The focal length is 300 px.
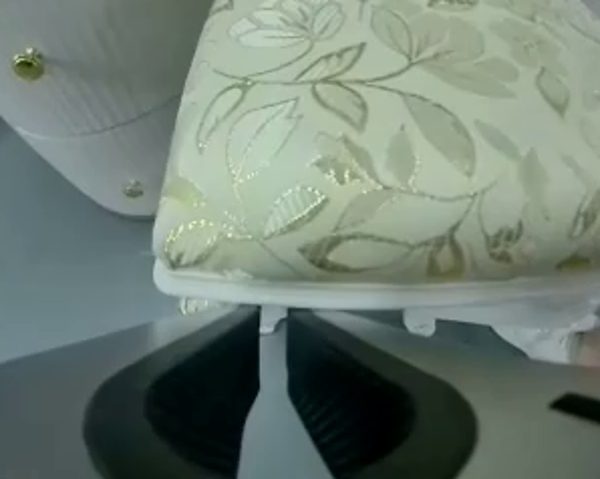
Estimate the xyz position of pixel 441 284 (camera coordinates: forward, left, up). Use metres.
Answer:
(0.116, -0.054, -0.019)

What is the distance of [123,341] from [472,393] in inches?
3.40

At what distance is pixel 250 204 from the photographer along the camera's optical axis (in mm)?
109

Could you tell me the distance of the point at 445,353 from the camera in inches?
3.13

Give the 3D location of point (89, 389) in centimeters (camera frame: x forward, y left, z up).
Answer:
(5.7, 4.4, -3.5)

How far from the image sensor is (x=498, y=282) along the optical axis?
11.8cm

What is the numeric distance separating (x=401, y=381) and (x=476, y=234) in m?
0.068

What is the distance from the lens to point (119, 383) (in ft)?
0.198

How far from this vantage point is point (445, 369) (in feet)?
0.239

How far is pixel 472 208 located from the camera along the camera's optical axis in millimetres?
107

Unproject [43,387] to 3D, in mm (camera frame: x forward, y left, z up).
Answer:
(53, 54, -36)

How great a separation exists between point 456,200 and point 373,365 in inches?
2.57

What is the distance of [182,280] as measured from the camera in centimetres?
11.1

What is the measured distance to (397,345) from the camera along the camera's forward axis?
0.089m

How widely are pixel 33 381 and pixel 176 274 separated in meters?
0.062

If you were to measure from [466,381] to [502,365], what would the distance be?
1.2 centimetres

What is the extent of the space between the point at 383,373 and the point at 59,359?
0.079 meters

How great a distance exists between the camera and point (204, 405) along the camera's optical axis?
82 mm
